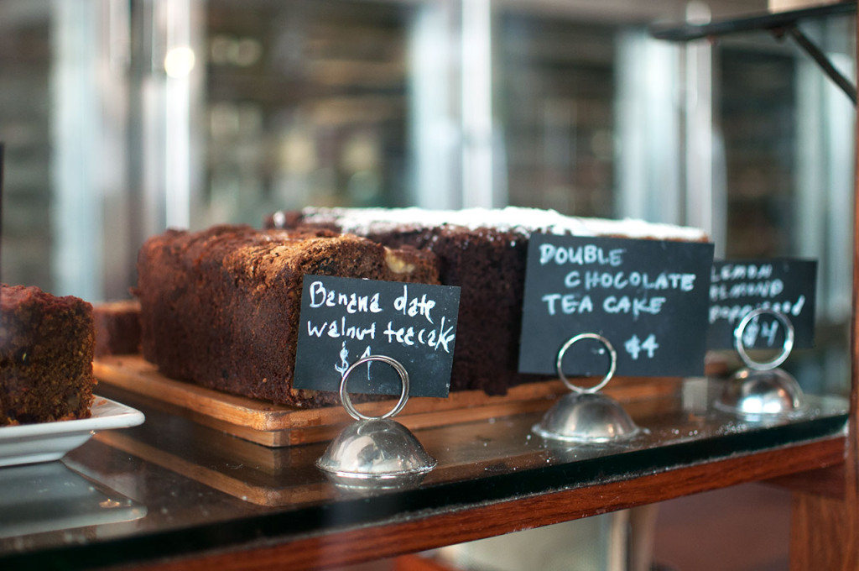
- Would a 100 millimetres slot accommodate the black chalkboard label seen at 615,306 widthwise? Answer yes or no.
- yes
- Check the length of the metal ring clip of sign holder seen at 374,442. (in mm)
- roughly 50 millimetres
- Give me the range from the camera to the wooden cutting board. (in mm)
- roughly 558 millimetres
